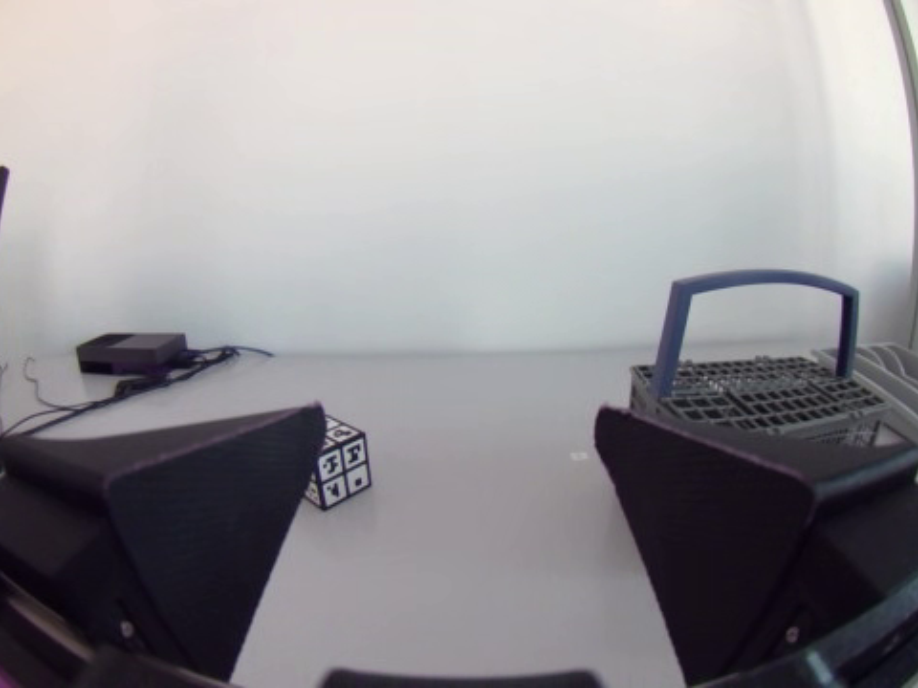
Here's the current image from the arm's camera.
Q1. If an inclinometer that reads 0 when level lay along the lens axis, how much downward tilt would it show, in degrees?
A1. Around 16 degrees.

